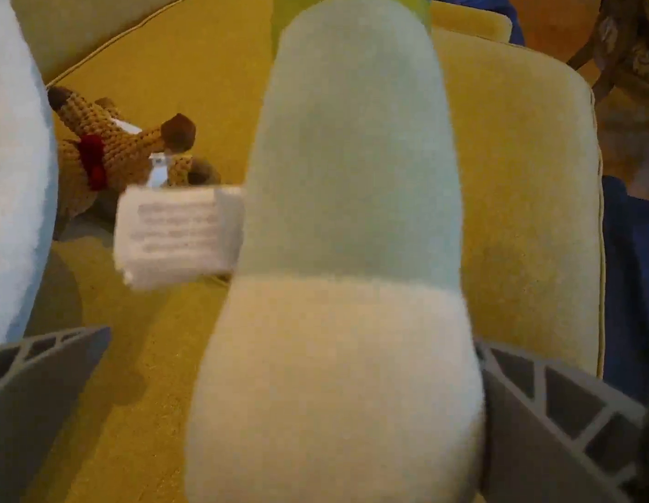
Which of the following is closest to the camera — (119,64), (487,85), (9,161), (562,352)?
(9,161)

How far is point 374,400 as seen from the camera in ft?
0.220

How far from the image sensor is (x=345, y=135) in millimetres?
83

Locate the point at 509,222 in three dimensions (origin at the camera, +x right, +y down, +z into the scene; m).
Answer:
(0.176, -0.026, 0.435)

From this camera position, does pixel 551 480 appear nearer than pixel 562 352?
Yes

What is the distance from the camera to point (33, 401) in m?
0.077

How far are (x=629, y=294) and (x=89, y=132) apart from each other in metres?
1.351

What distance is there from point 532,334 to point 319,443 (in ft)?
1.181

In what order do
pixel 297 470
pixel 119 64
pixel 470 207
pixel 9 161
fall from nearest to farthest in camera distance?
pixel 297 470
pixel 9 161
pixel 470 207
pixel 119 64

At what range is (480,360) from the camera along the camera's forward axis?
0.309 feet

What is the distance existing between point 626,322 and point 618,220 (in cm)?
39.7

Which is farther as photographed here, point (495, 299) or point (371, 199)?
point (495, 299)

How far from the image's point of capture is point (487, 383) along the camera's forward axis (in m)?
0.088

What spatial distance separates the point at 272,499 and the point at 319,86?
0.242 feet

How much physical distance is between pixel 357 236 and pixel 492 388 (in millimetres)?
40

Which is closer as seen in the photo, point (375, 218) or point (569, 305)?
point (375, 218)

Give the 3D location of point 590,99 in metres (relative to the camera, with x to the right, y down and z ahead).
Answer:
(0.399, -0.218, 0.651)

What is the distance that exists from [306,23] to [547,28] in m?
2.852

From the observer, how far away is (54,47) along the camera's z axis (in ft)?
1.704

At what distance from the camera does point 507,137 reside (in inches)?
20.08

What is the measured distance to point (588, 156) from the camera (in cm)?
54.5

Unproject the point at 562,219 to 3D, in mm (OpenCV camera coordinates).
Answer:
(240, -30, 458)

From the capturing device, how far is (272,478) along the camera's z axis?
6.5 cm
